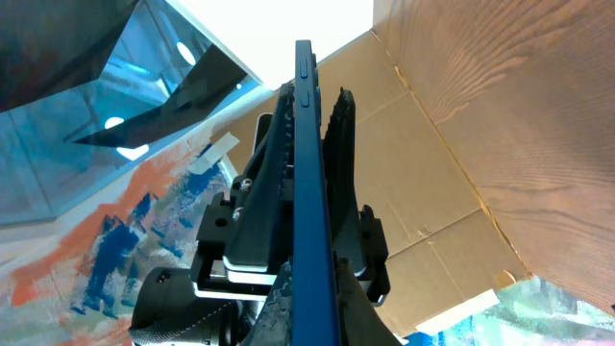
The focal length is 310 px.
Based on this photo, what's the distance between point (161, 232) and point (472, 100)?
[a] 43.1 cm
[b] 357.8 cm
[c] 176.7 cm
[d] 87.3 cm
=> [d] 87.3 cm
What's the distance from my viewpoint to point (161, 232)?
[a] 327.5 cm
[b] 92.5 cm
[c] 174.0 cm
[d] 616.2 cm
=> [b] 92.5 cm
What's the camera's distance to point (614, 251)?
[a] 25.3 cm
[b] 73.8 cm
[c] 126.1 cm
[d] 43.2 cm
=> [d] 43.2 cm
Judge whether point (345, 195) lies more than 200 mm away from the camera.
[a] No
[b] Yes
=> [a] No
